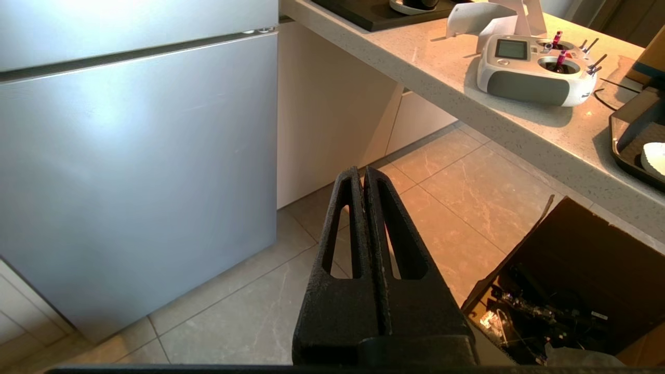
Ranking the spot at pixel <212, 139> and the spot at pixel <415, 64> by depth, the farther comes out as the spot at pixel <212, 139>.
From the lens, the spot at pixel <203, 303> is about 1.06 m away.
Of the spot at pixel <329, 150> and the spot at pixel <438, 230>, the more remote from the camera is the spot at pixel <438, 230>.
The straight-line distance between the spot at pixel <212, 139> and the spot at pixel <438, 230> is 0.99 m.
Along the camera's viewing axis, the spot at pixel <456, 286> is 1.21 m out.
